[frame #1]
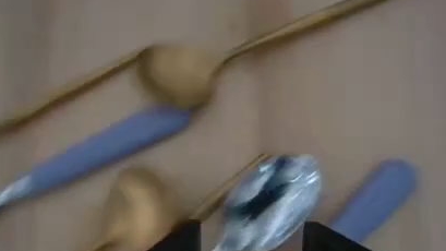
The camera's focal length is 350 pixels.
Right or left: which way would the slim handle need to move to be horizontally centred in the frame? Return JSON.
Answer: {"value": "right"}
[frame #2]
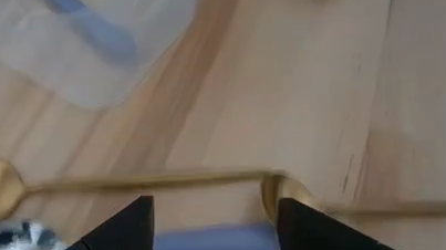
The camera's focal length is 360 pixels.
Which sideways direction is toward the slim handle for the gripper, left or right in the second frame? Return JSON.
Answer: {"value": "left"}
